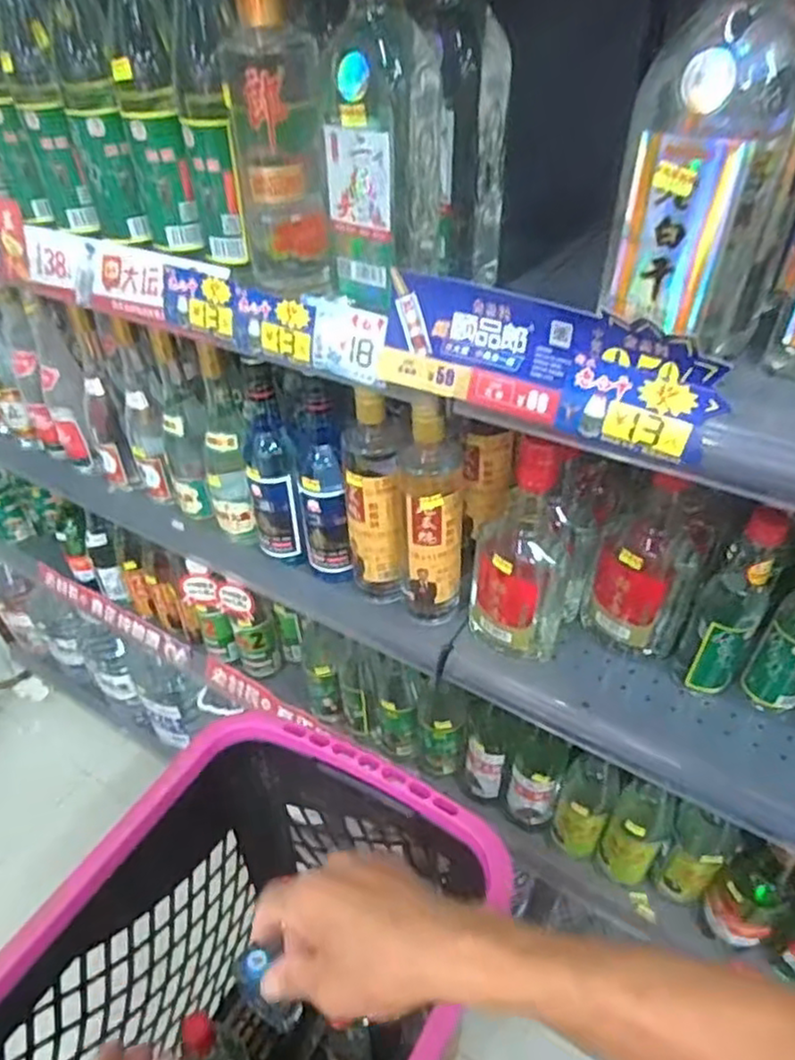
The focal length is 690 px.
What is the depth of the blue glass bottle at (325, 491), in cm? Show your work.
Edges: (309, 380), (331, 579)
True size ≈ 22.0 cm
Size in pixels = sqrt((331 - 309)^2 + (579 - 380)^2) = 200 px
Distance from the camera = focal length * true size / size in pixels = 690 * 22.0 / 200 = 75.9 cm
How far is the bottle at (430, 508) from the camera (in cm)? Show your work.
Edges: (428, 395), (438, 619)
True size ≈ 22.4 cm
Size in pixels = sqrt((438 - 428)^2 + (619 - 395)^2) = 224 px
Distance from the camera = focal length * true size / size in pixels = 690 * 22.4 / 224 = 69.0 cm
